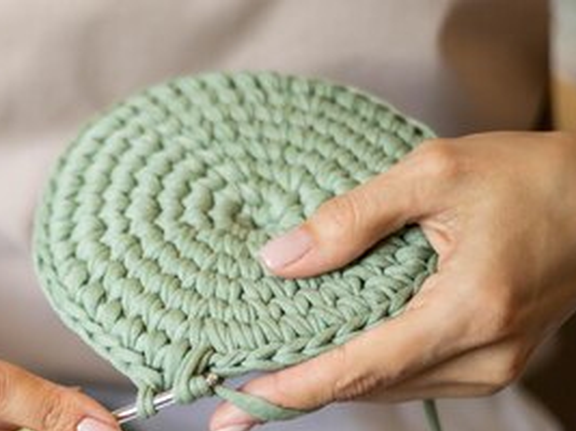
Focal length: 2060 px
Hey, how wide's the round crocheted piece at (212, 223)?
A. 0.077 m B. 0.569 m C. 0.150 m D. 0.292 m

C.

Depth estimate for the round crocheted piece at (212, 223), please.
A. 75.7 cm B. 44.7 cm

A.

